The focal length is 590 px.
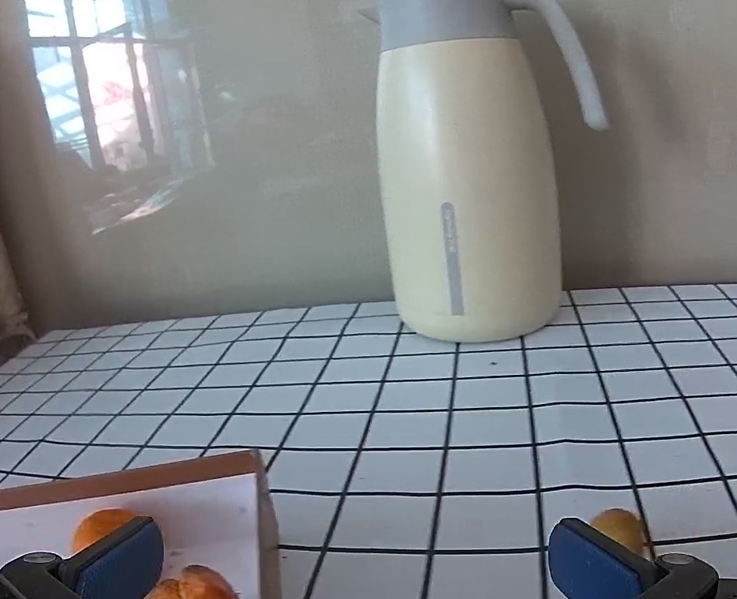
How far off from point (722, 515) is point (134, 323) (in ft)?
1.878

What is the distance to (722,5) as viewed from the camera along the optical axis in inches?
16.91

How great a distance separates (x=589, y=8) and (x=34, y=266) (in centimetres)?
68.1

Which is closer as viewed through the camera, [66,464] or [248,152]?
[66,464]

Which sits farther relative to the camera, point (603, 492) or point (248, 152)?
point (248, 152)

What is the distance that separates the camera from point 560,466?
277 millimetres

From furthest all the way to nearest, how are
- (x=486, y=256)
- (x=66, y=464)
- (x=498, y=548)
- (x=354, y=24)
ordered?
(x=354, y=24)
(x=486, y=256)
(x=66, y=464)
(x=498, y=548)

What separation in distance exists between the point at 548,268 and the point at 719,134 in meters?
0.238

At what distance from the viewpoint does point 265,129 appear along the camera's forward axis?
557 mm

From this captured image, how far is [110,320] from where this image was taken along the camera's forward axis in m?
0.661

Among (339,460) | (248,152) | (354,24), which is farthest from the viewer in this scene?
(248,152)

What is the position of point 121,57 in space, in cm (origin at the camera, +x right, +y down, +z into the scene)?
(-26.0, -26.8, 55.8)

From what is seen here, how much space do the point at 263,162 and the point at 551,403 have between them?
370 millimetres

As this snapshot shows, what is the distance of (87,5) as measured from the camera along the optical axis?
0.544m

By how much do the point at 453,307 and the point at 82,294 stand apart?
0.472 metres

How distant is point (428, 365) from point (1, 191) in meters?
0.583

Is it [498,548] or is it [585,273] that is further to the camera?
[585,273]

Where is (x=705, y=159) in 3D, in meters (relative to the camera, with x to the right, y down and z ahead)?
(0.312, -0.140, 0.479)

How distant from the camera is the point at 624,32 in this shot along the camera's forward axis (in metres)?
0.462

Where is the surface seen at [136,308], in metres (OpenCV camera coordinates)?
(-0.267, 0.005, 0.647)

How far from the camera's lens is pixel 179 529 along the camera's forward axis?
0.785 ft

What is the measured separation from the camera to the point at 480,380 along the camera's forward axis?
377 mm

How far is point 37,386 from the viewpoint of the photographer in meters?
0.482
